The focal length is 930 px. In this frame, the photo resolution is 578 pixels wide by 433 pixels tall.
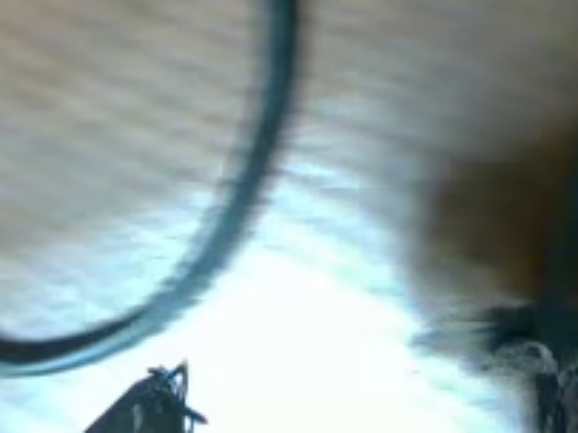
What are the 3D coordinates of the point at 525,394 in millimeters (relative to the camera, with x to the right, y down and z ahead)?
(34, 25, 134)

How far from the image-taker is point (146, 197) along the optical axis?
14.9 cm

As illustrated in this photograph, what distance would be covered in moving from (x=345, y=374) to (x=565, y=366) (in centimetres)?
3.2

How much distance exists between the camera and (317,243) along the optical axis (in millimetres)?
141

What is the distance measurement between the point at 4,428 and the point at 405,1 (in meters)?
0.10

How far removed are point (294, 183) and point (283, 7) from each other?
2.7 cm

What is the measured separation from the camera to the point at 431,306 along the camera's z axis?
0.14 metres

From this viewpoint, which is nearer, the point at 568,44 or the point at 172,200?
the point at 568,44

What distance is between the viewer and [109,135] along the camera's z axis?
150mm

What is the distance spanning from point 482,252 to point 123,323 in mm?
59

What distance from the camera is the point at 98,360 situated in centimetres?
15.5

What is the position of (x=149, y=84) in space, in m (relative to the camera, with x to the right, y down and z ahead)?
(-0.022, -0.021, 0.146)

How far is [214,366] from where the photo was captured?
0.15 meters

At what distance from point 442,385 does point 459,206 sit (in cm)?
2.7

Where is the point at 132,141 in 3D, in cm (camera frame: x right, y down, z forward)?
(-2.5, -1.2, 14.9)

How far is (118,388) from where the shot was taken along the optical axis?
0.15 m

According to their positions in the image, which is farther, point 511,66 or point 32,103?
point 32,103

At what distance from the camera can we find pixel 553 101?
12.7 centimetres

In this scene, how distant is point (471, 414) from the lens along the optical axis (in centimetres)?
13.7
